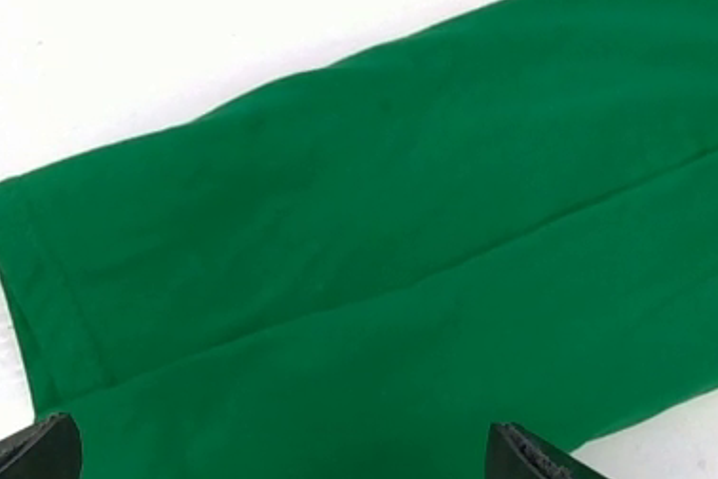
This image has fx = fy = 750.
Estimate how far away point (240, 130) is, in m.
0.304
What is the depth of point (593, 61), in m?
0.323
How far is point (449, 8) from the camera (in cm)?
32.9
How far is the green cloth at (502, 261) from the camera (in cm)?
31.4
